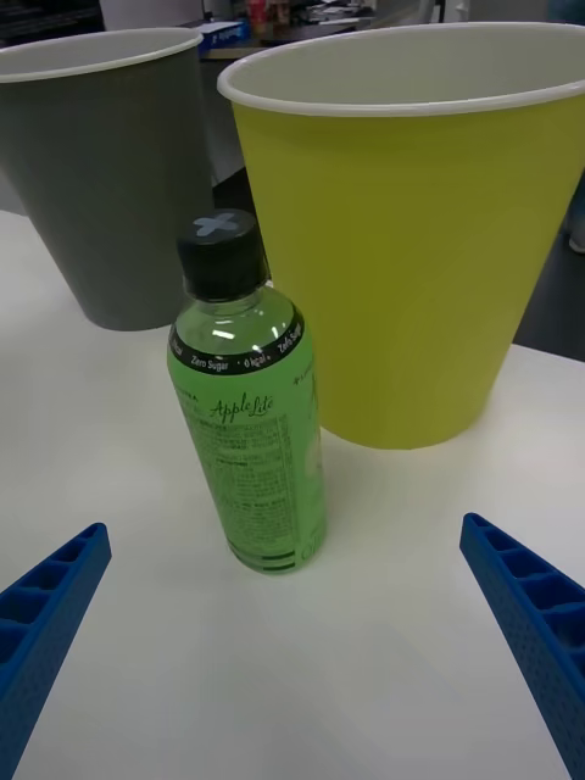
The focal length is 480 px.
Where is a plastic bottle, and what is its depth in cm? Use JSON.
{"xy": [249, 402], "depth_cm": 18.7}
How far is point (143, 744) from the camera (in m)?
0.229
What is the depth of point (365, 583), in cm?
27.9
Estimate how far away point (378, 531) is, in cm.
30.2
